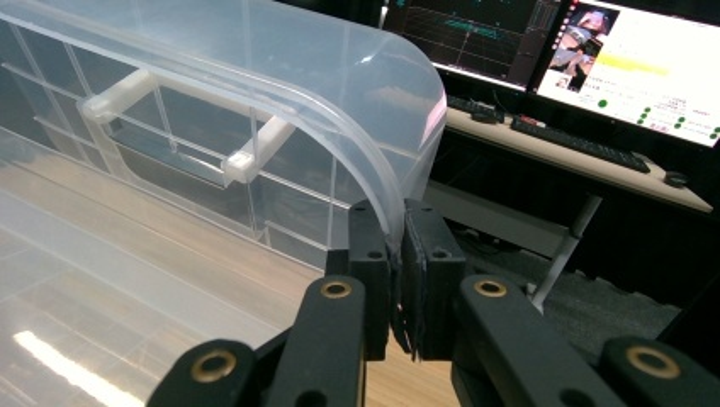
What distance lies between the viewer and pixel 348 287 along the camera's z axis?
0.242 ft

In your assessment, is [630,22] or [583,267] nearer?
[630,22]

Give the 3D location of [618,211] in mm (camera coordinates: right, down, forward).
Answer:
(1283, 37, 1811)

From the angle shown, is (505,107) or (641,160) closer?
(641,160)

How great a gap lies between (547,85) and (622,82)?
0.23m

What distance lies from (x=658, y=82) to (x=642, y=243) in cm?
95.7

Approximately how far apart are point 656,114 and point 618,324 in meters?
0.98

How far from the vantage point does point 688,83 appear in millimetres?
1196

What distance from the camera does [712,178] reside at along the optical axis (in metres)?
1.43

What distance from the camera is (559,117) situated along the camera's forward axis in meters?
1.45

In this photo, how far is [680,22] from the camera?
1.15 meters

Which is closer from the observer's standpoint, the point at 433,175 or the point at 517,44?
the point at 517,44

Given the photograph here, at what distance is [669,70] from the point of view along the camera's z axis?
3.937 feet

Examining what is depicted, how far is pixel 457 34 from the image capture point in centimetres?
140.0

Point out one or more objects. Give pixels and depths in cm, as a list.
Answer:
- keyboard (586, 148): 122.9 cm

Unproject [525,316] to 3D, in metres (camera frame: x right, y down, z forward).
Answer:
(0.029, 0.020, 0.064)

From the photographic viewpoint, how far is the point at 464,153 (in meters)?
1.83

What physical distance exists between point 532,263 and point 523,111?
2.910 feet
